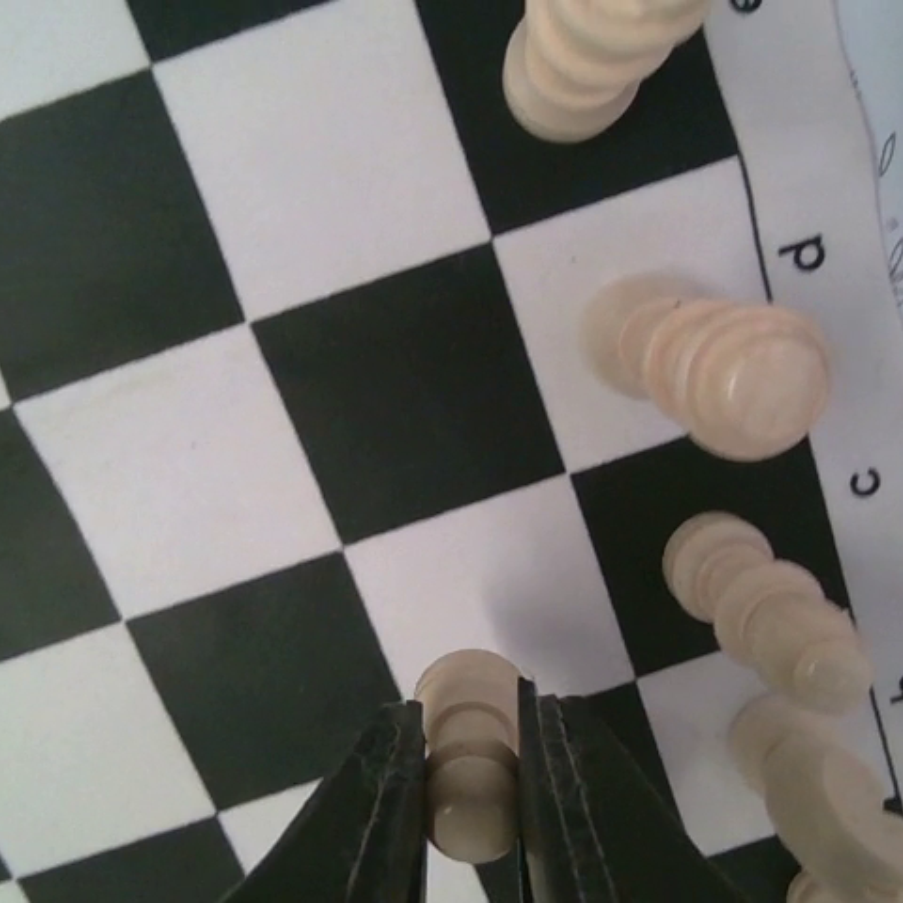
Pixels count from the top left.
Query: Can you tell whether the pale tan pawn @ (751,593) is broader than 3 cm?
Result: no
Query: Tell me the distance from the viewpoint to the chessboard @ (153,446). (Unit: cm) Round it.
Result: 12 cm
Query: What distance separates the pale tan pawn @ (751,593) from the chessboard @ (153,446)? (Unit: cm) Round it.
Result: 9 cm
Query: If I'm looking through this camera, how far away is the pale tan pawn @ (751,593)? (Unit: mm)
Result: 104 mm
